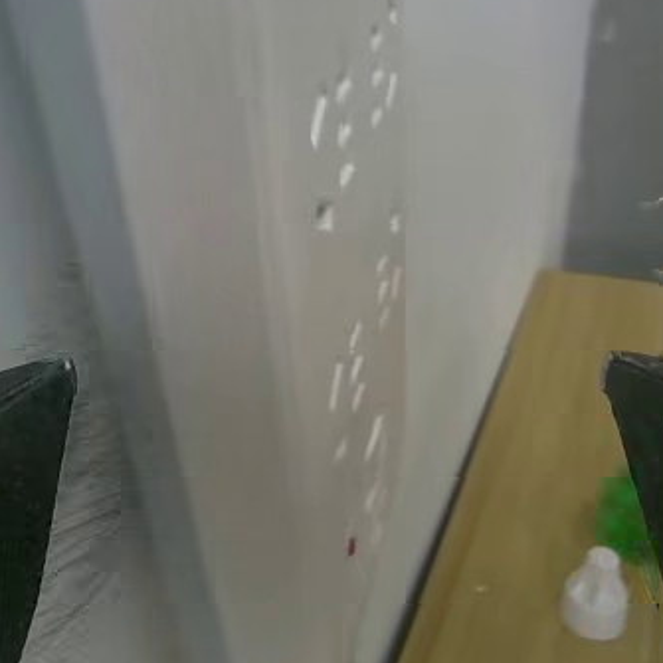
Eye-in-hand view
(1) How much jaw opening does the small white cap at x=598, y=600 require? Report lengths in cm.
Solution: Roughly 2.5 centimeters
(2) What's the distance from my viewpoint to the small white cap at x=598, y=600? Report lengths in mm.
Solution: Roughly 321 millimeters
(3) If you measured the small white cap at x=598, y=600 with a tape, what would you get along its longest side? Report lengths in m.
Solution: Roughly 0.039 meters
